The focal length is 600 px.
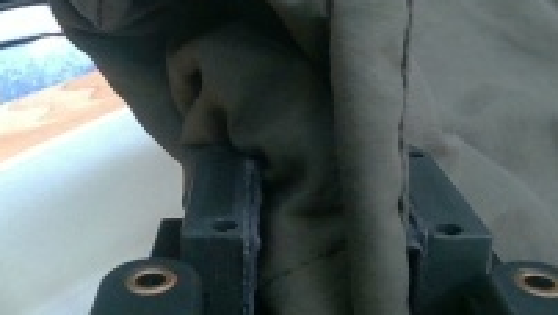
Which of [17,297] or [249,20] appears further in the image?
[17,297]

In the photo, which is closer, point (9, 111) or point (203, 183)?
point (203, 183)

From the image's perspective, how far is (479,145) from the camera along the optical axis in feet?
0.55

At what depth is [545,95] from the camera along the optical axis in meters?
0.19

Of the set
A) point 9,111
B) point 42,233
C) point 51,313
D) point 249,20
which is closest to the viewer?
point 249,20

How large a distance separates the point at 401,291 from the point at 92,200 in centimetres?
22.4

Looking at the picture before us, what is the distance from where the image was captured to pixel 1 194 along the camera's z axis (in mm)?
235

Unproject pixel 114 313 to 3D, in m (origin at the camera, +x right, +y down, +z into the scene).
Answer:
(-0.019, 0.018, 0.067)

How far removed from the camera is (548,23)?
7.92 inches

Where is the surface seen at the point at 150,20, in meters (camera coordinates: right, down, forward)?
(-0.022, -0.023, 0.100)

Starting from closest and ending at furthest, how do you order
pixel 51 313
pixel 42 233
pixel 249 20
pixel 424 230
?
pixel 424 230 → pixel 249 20 → pixel 42 233 → pixel 51 313

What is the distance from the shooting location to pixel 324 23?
9.0cm

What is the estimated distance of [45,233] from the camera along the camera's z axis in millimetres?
263

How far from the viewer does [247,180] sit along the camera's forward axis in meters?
0.09

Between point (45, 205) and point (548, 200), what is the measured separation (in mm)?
197

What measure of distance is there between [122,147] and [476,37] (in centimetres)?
16.2

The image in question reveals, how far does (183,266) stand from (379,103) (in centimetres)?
3.4

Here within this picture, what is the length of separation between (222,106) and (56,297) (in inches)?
9.00

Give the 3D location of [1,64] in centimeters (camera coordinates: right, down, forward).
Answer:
(-62.9, -21.0, 132.6)

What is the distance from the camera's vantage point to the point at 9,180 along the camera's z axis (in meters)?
0.23

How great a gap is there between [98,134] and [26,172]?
3.5cm

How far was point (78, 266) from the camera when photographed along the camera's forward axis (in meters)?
0.29
